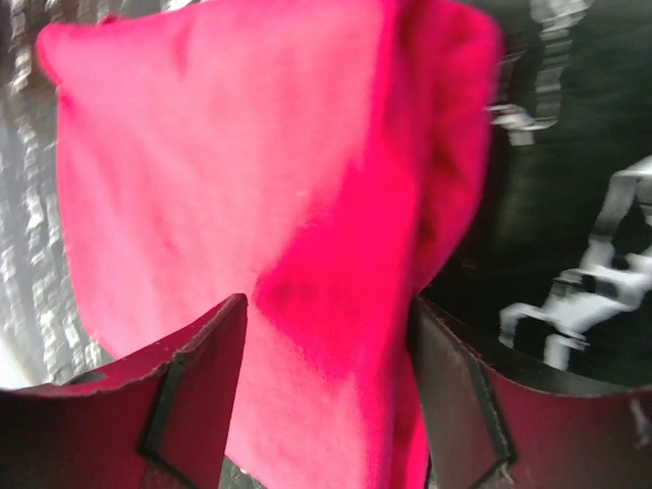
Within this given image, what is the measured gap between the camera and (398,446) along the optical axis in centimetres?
13.9

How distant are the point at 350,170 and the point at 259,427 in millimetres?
125

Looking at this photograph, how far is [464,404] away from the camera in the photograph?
8.5 centimetres

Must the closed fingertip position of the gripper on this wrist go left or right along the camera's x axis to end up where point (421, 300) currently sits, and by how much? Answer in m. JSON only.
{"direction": "right", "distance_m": 0.031}

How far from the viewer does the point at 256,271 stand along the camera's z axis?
15.8cm

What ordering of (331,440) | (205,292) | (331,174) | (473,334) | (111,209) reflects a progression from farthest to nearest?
(111,209)
(205,292)
(331,440)
(331,174)
(473,334)

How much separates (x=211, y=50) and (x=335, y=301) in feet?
0.335

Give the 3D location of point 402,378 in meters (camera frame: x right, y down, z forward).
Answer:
(0.024, 0.043, 0.133)

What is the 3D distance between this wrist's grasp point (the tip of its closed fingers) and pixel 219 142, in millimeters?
75

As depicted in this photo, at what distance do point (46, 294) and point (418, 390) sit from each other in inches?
18.94

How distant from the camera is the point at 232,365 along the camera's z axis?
0.126m

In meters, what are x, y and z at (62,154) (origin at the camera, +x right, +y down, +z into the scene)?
(-0.174, -0.062, 0.257)

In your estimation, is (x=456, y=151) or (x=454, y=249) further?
(x=454, y=249)

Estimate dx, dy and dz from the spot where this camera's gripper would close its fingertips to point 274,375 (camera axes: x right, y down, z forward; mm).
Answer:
(-21, 32, 14)

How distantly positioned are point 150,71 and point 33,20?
23.7cm

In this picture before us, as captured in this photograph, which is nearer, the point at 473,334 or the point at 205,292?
the point at 473,334

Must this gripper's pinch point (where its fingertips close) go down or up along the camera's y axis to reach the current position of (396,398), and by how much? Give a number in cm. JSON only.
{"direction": "down", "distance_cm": 3.1}

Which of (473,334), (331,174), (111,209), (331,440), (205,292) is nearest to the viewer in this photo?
(473,334)

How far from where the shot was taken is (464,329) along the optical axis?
105 millimetres

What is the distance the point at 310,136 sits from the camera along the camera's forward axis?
12.5 cm

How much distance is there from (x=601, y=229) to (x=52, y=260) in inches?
18.75

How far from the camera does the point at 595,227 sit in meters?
0.110

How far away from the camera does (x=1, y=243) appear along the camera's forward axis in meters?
0.535

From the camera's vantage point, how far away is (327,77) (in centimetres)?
11.6

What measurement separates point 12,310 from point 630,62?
28.77 inches

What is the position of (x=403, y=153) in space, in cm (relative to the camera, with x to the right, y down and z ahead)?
(2.0, -2.6, 11.0)
